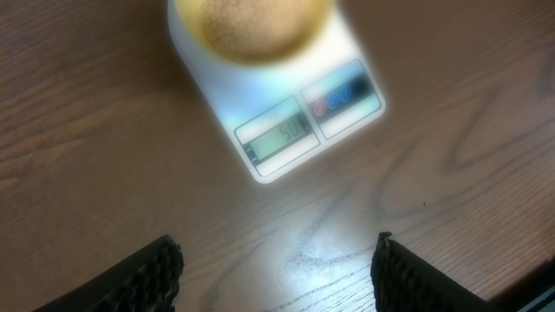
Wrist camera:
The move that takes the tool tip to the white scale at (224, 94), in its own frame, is 2.0 inches to the left, 0.4 inches up and 7.4 inches forward.
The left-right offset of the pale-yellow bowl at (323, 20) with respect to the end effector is 1.3 inches to the right.
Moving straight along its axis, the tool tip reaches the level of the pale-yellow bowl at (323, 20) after 6.6 inches.
